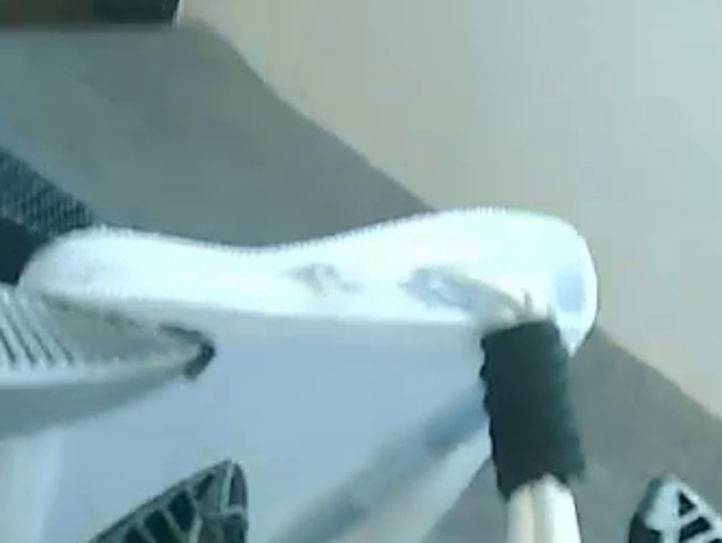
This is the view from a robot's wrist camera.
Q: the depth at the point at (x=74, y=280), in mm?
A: Maybe 183 mm.
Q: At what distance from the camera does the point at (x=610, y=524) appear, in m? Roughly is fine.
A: 0.47 m, roughly.
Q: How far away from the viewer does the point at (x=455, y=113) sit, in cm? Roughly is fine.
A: Roughly 69 cm.
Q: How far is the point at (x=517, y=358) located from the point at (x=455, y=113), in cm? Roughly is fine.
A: About 51 cm.
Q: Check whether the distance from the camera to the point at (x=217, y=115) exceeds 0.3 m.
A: Yes
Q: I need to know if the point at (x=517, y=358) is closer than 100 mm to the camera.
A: No
